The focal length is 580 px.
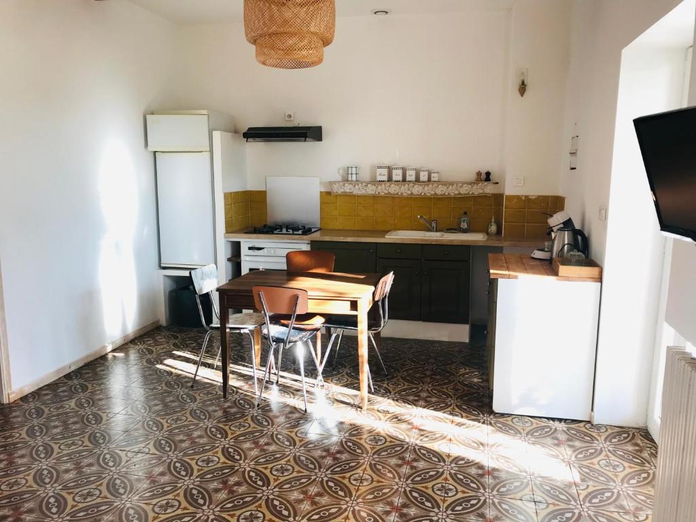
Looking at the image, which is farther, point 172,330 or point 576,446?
point 172,330

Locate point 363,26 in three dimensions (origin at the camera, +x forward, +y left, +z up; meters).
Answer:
(5.80, -0.15, 2.35)

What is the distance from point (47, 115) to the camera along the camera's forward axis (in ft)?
14.2

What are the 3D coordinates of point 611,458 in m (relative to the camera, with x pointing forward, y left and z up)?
(3.29, -1.50, -1.13)

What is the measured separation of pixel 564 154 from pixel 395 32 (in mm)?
2051

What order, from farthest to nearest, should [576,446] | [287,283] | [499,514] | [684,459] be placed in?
1. [287,283]
2. [576,446]
3. [499,514]
4. [684,459]

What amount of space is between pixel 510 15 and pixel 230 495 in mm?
4836

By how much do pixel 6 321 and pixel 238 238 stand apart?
229 centimetres

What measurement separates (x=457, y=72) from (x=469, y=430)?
3.60 m

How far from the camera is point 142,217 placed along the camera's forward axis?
18.6ft

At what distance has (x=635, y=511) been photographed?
2795 millimetres

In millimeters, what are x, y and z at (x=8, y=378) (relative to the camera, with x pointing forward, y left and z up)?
(4035, 2375, -825)

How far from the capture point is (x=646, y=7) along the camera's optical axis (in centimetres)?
297

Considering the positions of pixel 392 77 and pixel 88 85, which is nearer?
pixel 88 85

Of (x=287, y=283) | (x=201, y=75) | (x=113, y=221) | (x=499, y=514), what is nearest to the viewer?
(x=499, y=514)

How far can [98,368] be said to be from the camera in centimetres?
474

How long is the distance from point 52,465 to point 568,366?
3.16 metres

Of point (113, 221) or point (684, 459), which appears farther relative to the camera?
point (113, 221)

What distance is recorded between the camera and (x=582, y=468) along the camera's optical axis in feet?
10.5

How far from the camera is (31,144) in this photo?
13.7 ft

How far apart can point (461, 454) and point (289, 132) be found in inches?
140

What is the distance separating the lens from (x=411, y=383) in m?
4.42

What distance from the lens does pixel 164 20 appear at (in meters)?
5.92
